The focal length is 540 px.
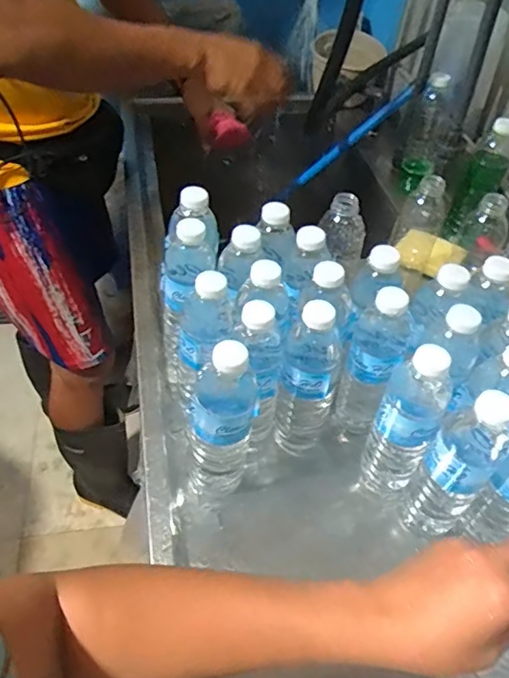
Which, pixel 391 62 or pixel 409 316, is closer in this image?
pixel 409 316

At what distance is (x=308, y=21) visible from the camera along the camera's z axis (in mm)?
825

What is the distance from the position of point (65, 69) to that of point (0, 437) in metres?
1.215

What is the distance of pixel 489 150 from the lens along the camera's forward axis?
82.7 cm

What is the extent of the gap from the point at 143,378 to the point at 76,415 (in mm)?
546

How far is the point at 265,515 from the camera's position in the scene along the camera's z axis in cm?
60.4

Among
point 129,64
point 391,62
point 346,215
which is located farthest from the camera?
point 391,62

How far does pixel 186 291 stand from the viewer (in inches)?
24.55

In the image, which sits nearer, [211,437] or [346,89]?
[211,437]

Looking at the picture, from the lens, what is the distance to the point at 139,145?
3.542 feet

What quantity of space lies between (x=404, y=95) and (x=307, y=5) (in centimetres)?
37.3

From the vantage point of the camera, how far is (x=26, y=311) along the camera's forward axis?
100.9 centimetres

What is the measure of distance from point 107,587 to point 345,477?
0.338 m

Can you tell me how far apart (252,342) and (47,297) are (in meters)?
0.559

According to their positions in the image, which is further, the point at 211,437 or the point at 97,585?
the point at 211,437

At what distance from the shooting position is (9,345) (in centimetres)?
173.1

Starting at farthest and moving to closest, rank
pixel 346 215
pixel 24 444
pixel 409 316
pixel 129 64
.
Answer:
pixel 24 444
pixel 129 64
pixel 346 215
pixel 409 316

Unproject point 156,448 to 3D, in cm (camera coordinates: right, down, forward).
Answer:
(-11.3, 12.6, 62.5)

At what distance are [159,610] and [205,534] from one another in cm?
23.1

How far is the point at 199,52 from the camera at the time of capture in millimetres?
755

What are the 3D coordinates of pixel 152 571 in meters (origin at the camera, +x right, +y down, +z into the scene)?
(-0.070, 0.159, 0.370)

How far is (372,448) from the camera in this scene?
604 millimetres

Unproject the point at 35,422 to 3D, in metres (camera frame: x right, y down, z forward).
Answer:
(-0.656, 0.250, 1.617)
